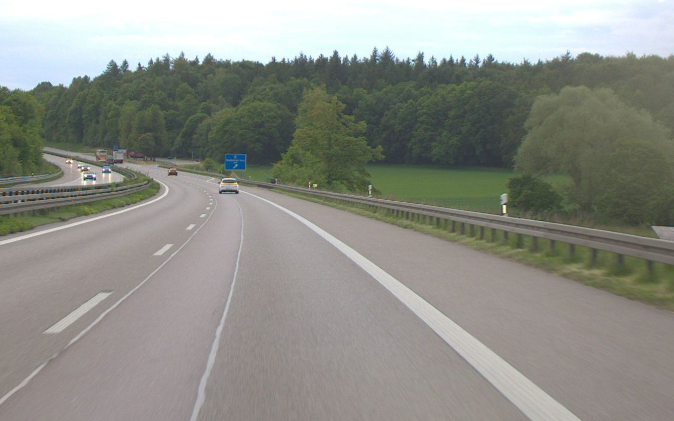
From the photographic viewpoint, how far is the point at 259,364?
14028mm

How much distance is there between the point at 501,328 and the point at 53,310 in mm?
5016

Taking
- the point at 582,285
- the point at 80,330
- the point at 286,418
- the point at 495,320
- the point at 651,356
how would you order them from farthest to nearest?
1. the point at 582,285
2. the point at 495,320
3. the point at 80,330
4. the point at 651,356
5. the point at 286,418

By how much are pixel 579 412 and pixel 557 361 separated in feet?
9.79

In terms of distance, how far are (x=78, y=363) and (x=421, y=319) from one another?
5.39 m

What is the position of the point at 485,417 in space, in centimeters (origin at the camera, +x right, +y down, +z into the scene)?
(94, 131, 1119)

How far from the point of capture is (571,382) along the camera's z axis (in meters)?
13.0

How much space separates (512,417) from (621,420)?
2.24 ft

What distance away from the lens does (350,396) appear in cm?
1208

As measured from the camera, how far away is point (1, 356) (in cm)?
1440

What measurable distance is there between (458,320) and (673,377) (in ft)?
17.1

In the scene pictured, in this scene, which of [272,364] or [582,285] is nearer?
[272,364]

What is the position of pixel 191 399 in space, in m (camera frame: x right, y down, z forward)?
(-0.98, 1.27, 11.88)

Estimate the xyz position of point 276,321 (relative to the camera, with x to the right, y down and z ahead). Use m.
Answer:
(-0.63, 1.15, 18.14)

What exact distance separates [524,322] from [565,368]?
172 inches

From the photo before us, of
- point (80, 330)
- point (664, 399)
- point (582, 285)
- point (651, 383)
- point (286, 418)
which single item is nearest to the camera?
point (286, 418)

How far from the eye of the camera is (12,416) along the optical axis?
1089 centimetres

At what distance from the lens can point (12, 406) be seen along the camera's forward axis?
446 inches

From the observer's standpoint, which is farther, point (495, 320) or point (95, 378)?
point (495, 320)

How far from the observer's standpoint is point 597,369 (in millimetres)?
13910

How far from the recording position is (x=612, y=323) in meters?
18.4

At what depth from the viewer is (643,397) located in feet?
40.0

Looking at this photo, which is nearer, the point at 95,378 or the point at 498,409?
the point at 498,409
